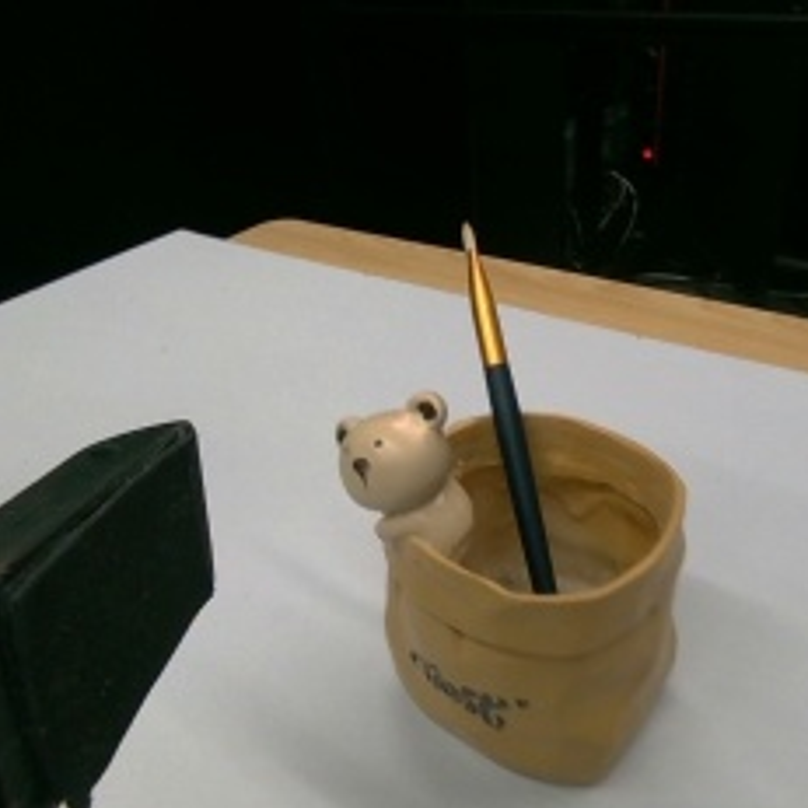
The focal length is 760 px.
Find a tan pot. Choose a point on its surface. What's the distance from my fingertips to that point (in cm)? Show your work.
Where the fingertips would meet: pixel (568, 463), depth ≈ 11.2 cm
Tan pot: pixel (533, 673), depth ≈ 17.9 cm
Forward = object depth - fingertip depth = 17.9 - 11.2 = 6.7 cm
Right of the fingertips ≈ -0.3 cm
Down from the fingertips ≈ 5.3 cm
Total distance = √(forward² + right² + down²) = √(6.7² + (-0.3)² + 5.3²) = 8.5 cm
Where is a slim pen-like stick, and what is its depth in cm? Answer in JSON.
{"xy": [543, 575], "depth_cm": 21.1}
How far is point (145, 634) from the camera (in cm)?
7.4
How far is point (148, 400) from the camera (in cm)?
39.4
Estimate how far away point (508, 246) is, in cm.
156.4
